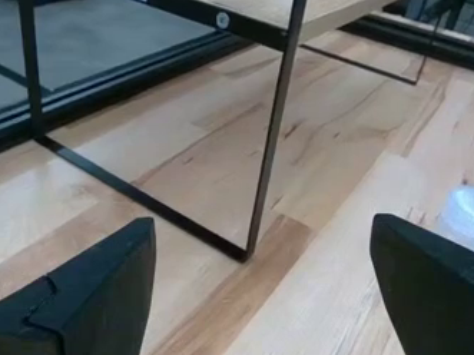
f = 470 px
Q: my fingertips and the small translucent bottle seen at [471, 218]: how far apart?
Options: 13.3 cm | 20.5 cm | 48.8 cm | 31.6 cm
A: 20.5 cm
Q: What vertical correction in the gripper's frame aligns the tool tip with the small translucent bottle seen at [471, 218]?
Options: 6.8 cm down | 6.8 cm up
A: 6.8 cm down
